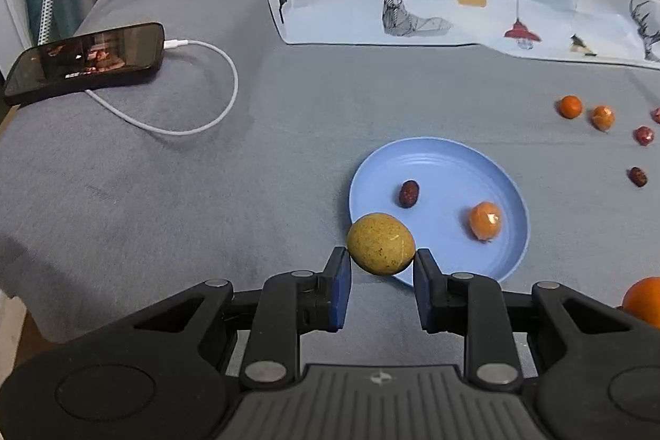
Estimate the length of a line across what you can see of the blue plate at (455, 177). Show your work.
Actual size ≈ 19.9 cm
Opposite edges: (366, 159), (526, 248)
Size in pixels = √((526 - 366)² + (248 - 159)²) = 183 px
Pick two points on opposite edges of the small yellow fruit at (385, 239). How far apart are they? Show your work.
Actual size ≈ 2.3 cm
Opposite edges: (359, 266), (402, 223)
Size in pixels = √((402 - 359)² + (266 - 223)²) = 61 px
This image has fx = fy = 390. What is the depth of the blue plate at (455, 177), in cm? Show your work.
Depth = focal length × actual size / size in pixels = 390 × 19.9 / 183 = 42.4 cm
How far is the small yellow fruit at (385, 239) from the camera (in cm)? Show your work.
Depth = focal length × actual size / size in pixels = 390 × 2.3 / 61 = 14.7 cm
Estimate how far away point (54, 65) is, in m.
0.25
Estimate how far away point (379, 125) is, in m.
0.51
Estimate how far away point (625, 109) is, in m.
0.62
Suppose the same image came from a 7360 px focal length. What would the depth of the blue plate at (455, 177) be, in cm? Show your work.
Depth = focal length × actual size / size in pixels = 7360 × 19.9 / 183 = 800.3 cm
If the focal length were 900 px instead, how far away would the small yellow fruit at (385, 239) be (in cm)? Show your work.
Depth = focal length × actual size / size in pixels = 900 × 2.3 / 61 = 33.9 cm
